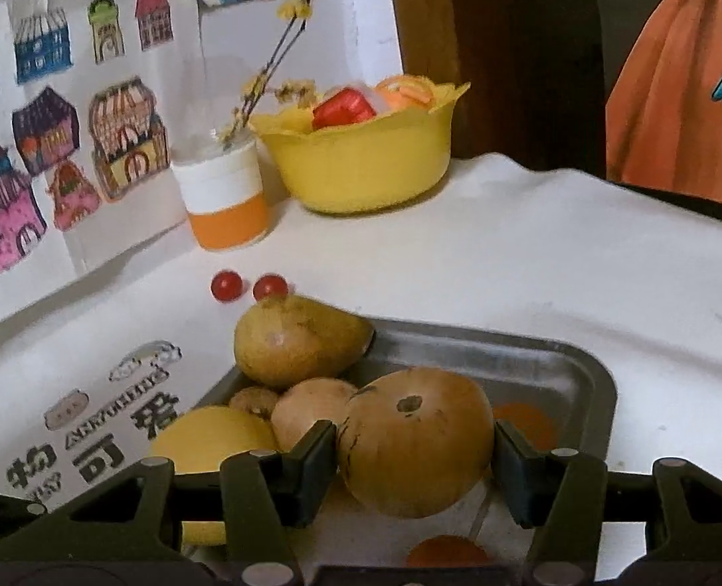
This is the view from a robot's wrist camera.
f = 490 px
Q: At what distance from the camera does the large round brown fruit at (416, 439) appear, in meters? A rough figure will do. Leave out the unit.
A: 0.12
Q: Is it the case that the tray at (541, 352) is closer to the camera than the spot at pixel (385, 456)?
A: No
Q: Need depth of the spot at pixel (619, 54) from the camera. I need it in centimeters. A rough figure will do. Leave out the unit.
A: 56
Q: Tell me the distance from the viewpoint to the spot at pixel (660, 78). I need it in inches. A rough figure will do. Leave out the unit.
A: 21
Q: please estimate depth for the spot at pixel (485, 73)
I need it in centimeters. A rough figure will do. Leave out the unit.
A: 55
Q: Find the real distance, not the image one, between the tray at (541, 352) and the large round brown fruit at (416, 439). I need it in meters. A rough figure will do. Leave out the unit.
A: 0.14
